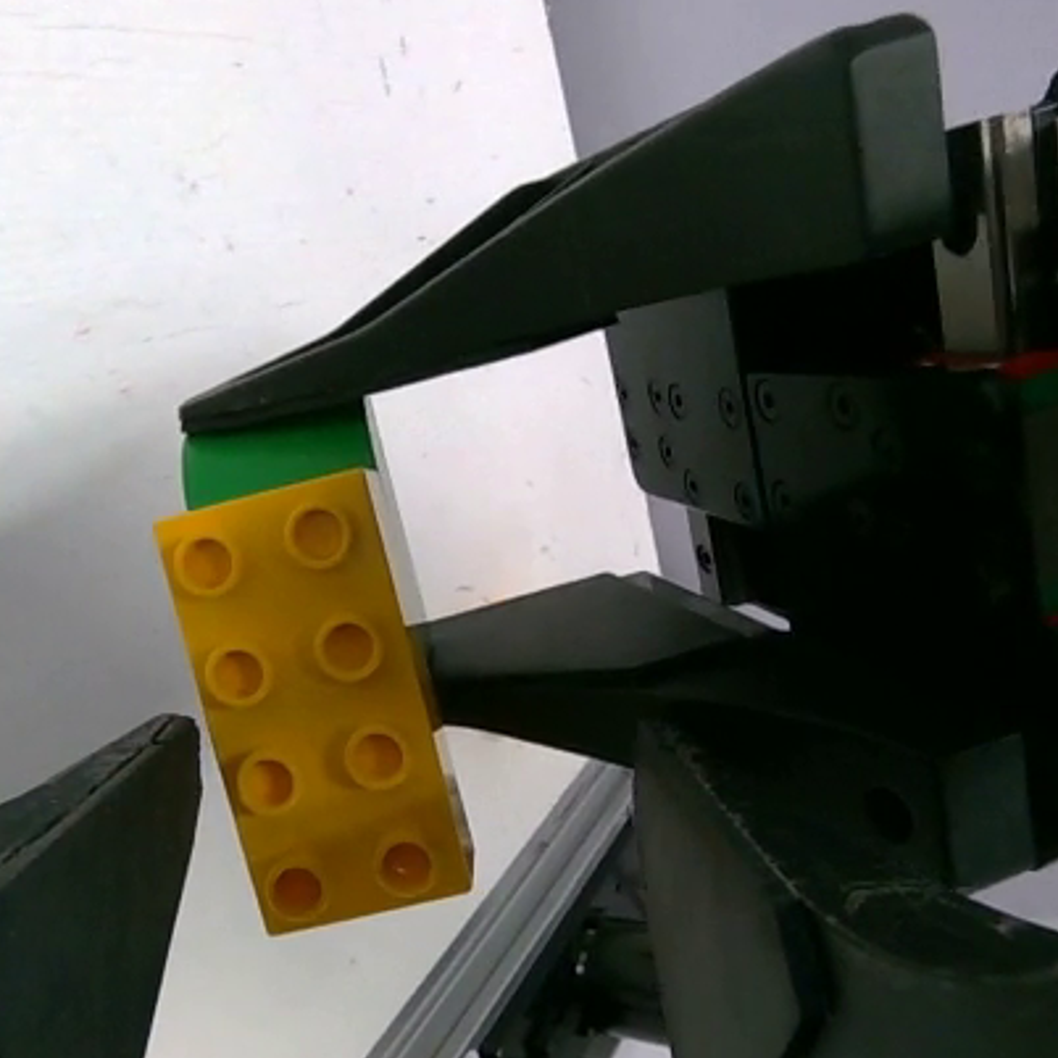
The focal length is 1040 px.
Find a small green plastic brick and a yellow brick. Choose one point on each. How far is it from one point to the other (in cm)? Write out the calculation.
Small green plastic brick: at (253, 459), depth ≈ 16.7 cm
Yellow brick: at (301, 654), depth ≈ 14.8 cm
Gap across the image ≈ 3.3 cm
Depth gap = 16.7 − 14.8 = 1.9 cm
Distance = √(gap across the image² + depth gap²) = √(3.3² + 1.9²) = 3.8 cm
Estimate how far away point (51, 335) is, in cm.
30.6
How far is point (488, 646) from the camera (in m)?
0.180
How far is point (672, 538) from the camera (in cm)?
73.4
